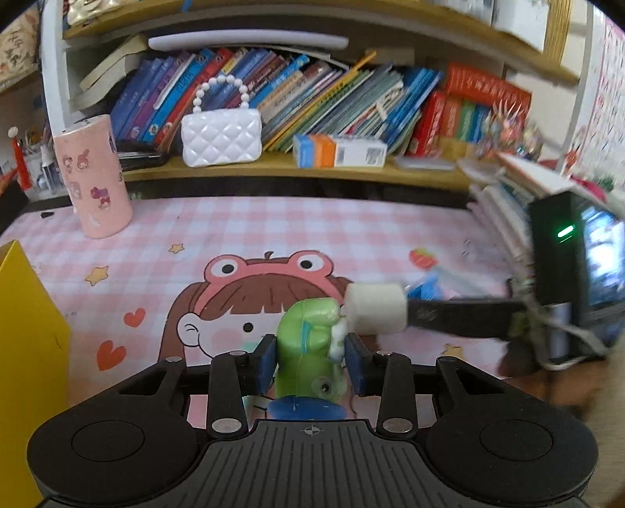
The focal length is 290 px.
How far apart are the pink cup at (96, 180) and the spot at pixel (290, 350) in real space, point to point? Use centimeters. No need to be exact.

35 cm

Which is closer to the camera if you compare the green frog toy at (309, 352) and the pink cup at (96, 180)?

The green frog toy

Depth-wise, the white foam block at (377, 309) or the bookshelf at (274, 172): which comes first?

The white foam block

Distance from camera: which is greater, the spot at pixel (290, 350) or the spot at pixel (207, 91)?

The spot at pixel (207, 91)

Is the spot at pixel (276, 29) more than 77 cm from where the picture was taken?

Nope

Kindly provide the distance between the white foam block at (377, 309) and the spot at pixel (118, 389). Use centimeters. No need to be exact.

21 cm

